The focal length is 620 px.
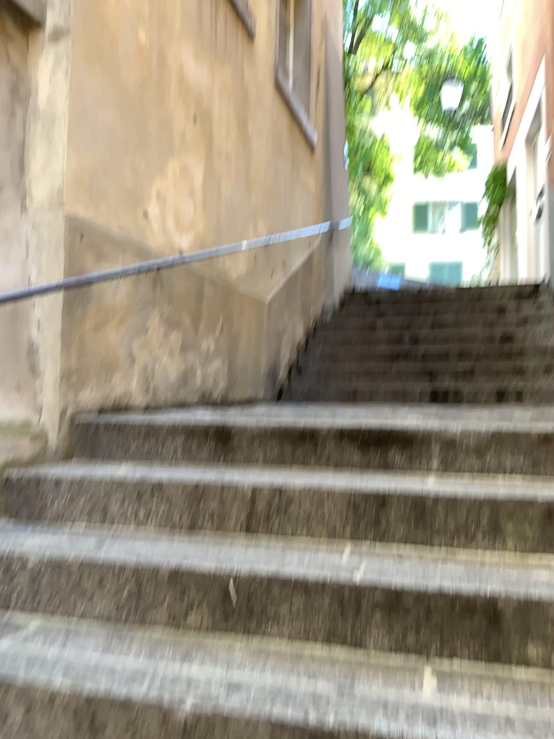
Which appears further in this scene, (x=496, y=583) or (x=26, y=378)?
(x=26, y=378)

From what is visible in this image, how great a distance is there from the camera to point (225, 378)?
3752 millimetres

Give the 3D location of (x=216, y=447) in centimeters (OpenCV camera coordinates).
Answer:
(-21, 27, 211)

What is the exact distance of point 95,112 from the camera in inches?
97.3

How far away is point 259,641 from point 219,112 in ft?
10.5

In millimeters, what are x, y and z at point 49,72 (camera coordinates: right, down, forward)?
(-861, -1109, 2316)

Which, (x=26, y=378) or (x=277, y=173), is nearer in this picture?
(x=26, y=378)

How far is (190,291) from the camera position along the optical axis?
10.8 ft

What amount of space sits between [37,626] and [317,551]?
724 mm

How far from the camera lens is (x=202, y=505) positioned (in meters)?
1.80

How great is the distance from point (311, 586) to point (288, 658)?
16cm

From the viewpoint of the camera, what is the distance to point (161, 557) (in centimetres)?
155

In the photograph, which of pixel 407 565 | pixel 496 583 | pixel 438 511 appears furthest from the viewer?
pixel 438 511

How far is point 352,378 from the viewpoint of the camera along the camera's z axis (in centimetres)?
489

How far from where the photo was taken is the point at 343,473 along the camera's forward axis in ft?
5.92

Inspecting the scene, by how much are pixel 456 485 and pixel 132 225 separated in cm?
179

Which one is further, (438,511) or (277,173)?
(277,173)

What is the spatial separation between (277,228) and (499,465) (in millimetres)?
3373

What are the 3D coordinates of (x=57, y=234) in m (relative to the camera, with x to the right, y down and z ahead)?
(-0.80, -0.49, 2.25)

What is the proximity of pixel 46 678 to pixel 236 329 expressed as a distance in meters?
2.88

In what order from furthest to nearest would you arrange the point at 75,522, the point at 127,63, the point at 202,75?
the point at 202,75
the point at 127,63
the point at 75,522

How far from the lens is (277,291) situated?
4.85m

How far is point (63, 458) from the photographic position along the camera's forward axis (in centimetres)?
219
